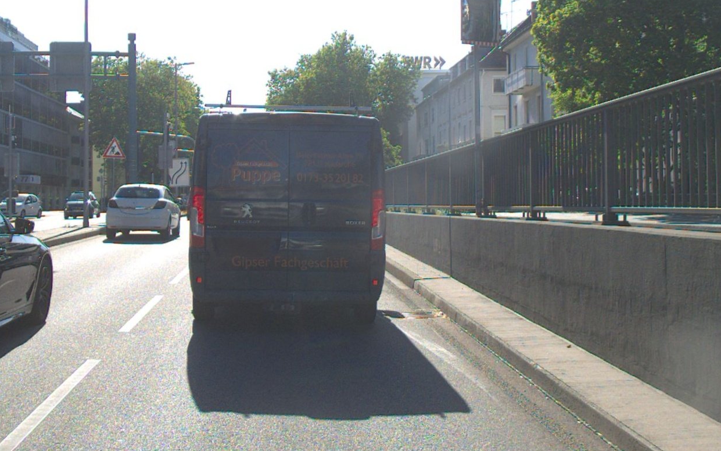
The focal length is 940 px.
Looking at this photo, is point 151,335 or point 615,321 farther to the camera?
point 151,335

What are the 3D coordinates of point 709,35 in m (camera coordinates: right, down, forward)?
(9.68, -5.04, 26.53)

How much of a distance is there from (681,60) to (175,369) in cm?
2270

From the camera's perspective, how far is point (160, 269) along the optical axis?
16.2m

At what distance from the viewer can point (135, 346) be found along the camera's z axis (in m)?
8.56

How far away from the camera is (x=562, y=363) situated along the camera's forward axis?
7433 millimetres

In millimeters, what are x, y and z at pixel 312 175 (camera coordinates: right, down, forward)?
(-485, -475, 9333)

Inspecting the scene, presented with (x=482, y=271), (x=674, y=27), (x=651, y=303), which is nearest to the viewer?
(x=651, y=303)

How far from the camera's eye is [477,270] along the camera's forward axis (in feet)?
40.3

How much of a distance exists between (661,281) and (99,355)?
4.69m

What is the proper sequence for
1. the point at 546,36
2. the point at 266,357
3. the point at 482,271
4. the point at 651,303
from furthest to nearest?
1. the point at 546,36
2. the point at 482,271
3. the point at 266,357
4. the point at 651,303

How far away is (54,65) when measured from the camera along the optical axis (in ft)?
125

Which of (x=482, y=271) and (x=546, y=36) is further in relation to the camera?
(x=546, y=36)

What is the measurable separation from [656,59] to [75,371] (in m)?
26.9

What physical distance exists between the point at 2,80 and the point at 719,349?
3678 cm

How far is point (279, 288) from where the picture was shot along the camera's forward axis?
9.36 metres

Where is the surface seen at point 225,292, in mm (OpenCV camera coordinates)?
(-1337, 632, 9285)

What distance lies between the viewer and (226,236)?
30.2ft

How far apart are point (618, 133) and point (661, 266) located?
196cm

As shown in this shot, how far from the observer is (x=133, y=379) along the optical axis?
7150 mm

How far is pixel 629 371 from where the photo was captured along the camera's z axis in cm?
704

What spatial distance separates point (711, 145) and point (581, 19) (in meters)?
23.4

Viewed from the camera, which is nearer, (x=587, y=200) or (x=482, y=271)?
(x=587, y=200)
